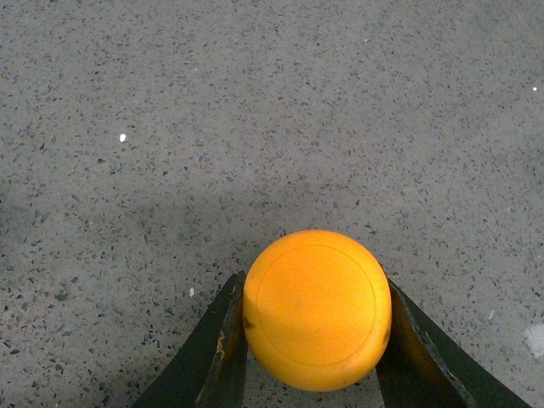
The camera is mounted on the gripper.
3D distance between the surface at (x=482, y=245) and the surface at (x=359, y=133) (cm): 9.3
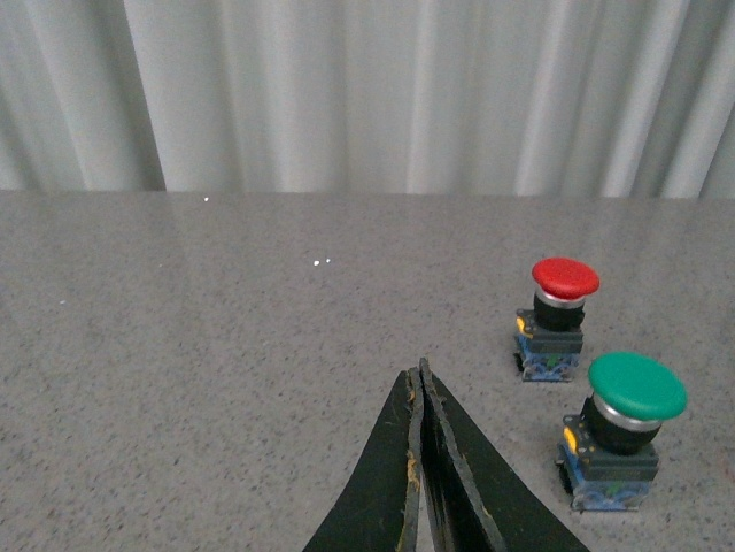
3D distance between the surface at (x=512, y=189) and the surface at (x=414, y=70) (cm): 19.8
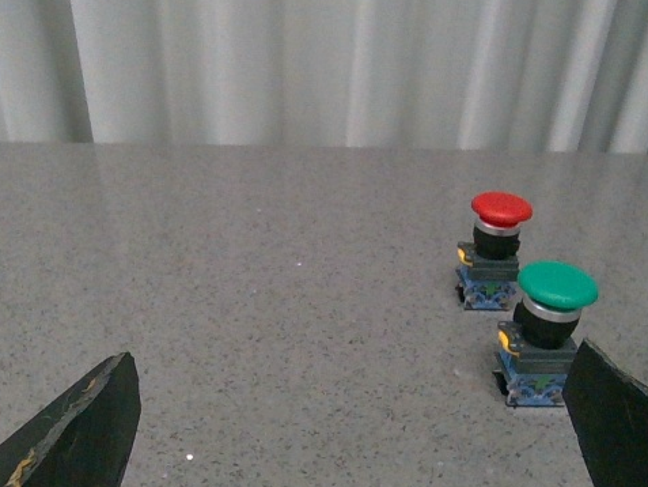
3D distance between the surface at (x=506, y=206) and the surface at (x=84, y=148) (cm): 51.8
